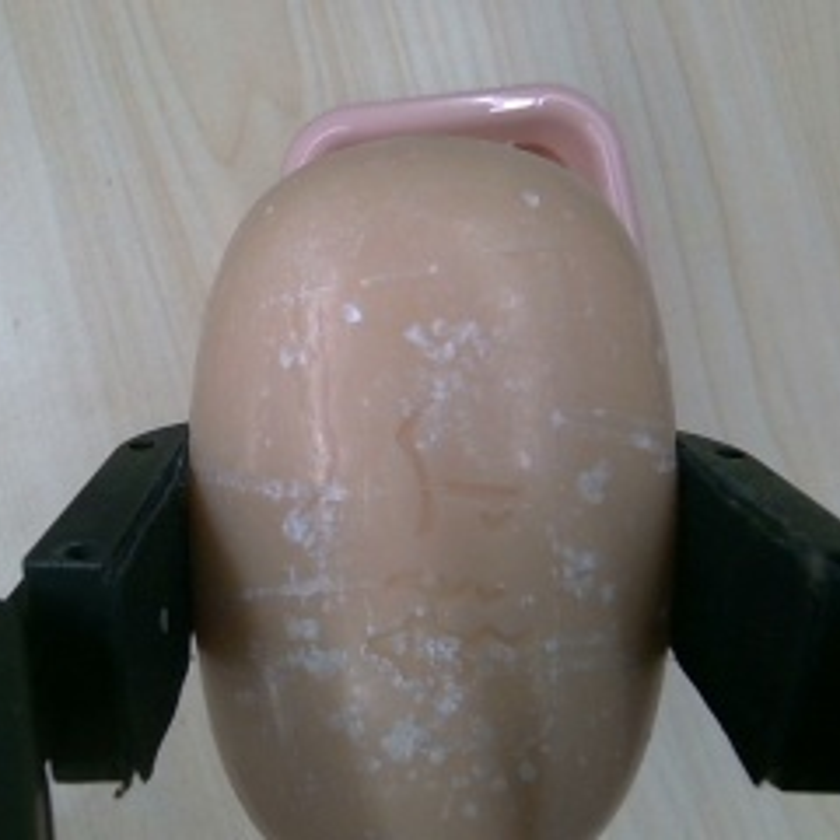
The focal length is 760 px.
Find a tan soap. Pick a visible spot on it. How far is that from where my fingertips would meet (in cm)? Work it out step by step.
Where the fingertips would meet: pixel (408, 463), depth ≈ 11.2 cm
Tan soap: pixel (435, 411), depth ≈ 7.1 cm
Ahead = object depth - fingertip depth = 7.1 - 11.2 = -4.1 cm
Right of the fingertips ≈ -0.1 cm
Down from the fingertips ≈ -0.7 cm
Straight-line distance = sqrt(ahead^2 + right^2 + down^2) = sqrt((-4.1)^2 + (-0.1)^2 + (-0.7)^2) = 4.2 cm
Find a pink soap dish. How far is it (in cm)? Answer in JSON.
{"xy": [537, 117], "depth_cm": 18.5}
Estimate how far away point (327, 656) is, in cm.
7.2
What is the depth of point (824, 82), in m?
0.22
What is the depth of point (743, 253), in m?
0.22
